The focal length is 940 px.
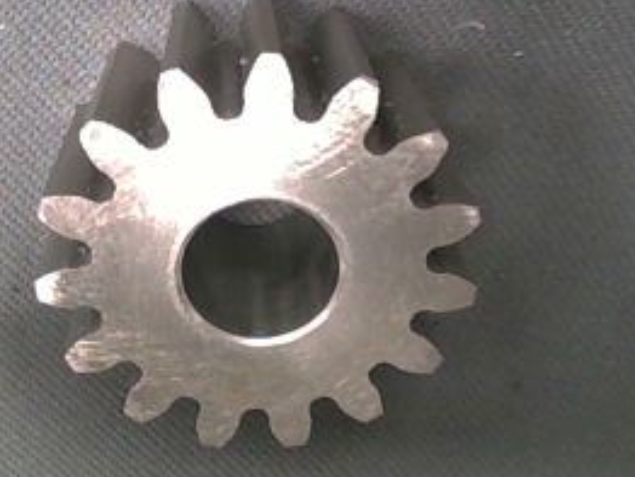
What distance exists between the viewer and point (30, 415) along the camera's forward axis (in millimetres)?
123

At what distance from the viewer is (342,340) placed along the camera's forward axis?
9.8cm

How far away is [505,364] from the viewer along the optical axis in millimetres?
128

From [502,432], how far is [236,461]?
0.123 feet

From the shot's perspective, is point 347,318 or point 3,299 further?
point 3,299

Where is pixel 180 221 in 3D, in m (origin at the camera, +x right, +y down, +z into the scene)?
(-0.013, -0.002, 0.088)

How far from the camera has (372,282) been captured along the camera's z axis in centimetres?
9.4

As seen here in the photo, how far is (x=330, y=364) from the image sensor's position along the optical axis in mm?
99

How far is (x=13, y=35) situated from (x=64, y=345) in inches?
1.60

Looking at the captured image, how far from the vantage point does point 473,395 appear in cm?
12.9

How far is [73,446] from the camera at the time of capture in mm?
126

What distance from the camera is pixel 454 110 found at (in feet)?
0.364

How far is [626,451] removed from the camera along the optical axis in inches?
5.41

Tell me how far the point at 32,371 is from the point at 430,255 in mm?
56

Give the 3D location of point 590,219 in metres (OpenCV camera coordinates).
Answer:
(0.035, -0.003, 0.120)

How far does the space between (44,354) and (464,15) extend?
67 millimetres

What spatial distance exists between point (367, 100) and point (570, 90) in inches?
1.49

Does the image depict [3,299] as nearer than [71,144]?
No

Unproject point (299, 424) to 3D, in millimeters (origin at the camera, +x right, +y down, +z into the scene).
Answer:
(-2, 20, 102)
